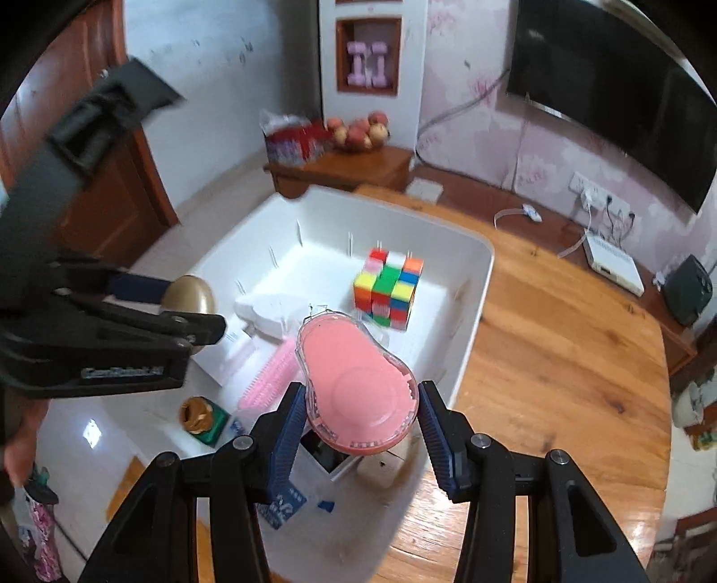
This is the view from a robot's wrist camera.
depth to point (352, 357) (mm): 115
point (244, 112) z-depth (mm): 1534
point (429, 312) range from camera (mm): 294
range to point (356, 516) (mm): 178
